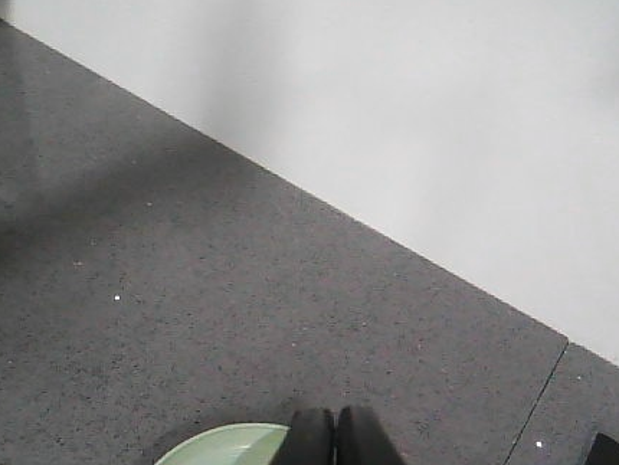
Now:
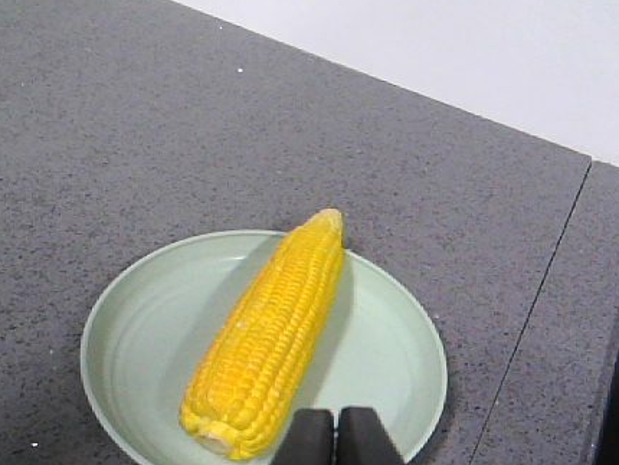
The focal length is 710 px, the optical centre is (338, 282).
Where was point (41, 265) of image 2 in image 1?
[92, 438]
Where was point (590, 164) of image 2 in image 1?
[566, 347]
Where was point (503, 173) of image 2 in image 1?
[485, 353]
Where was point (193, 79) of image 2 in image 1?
[233, 239]
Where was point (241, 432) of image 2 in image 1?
out of view
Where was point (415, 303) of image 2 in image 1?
out of view
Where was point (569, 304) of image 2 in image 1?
out of view
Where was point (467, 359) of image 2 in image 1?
out of view
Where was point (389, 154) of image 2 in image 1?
[389, 328]
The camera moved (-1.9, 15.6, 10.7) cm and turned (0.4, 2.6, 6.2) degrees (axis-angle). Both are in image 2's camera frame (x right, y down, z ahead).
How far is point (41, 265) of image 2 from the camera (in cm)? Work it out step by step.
Match in image 1: (92, 438)
Lens distortion: small
Corrected for the turn = (92, 438) rotated by (-0.4, -2.6, -6.2) degrees = (74, 474)
Shift in y = 474 - 265 = 209 px
Pixels from centre = 474 - 282 = 192 px
Depth = (focal length * move down - pixels from centre * move ahead) / shift = (710 * 15.6 - 192 * 10.7) / 209 = (11076 - 2054.4) / 209 = 9021.6 / 209 = 43.2 cm
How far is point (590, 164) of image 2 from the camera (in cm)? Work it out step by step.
Match in image 1: (566, 347)
Lens distortion: small
Corrected for the turn = (566, 347) rotated by (-0.4, -2.6, -6.2) degrees = (537, 328)
Shift in y = 328 - 164 = 164 px
Pixels from centre = 328 - 282 = 46 px
Depth = (focal length * move down - pixels from centre * move ahead) / shift = (710 * 15.6 - 46 * 10.7) / 164 = (11076 - 492.2) / 164 = 10583.8 / 164 = 64.5 cm
